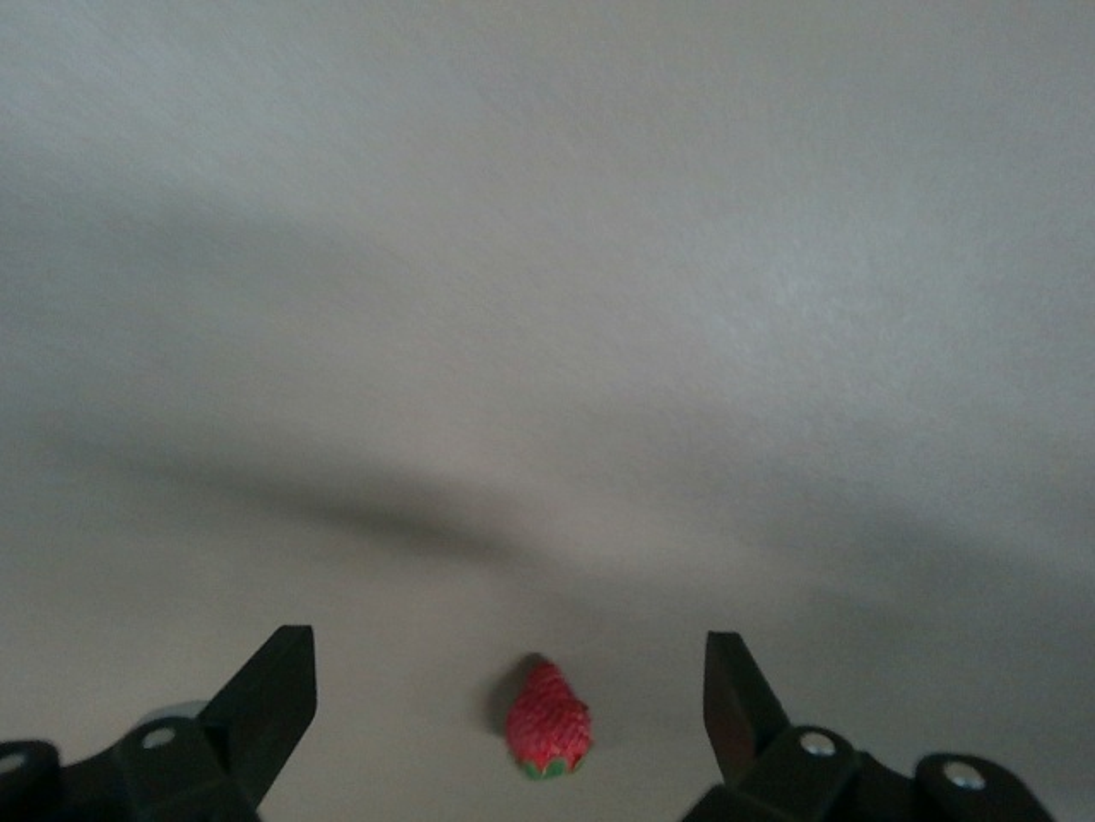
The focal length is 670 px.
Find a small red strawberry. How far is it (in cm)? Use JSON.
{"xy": [550, 737], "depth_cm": 23.5}
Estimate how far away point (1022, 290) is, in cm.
23.0
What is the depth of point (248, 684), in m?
0.122
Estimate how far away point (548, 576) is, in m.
0.238
